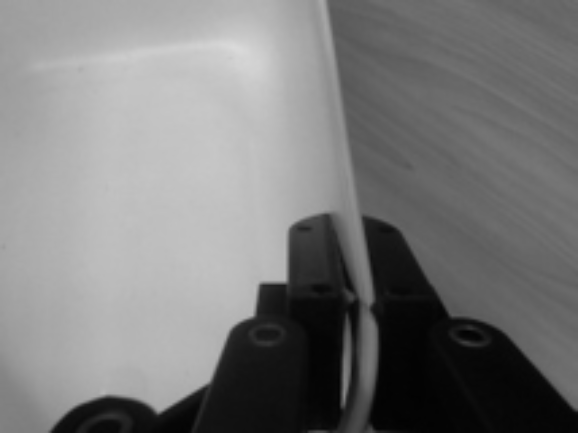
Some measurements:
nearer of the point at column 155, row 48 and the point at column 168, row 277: the point at column 168, row 277
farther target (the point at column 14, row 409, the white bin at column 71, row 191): the white bin at column 71, row 191
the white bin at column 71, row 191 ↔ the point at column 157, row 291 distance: 2.9 inches
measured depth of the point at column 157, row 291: 8.9 inches
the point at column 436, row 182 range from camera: 9.8 inches
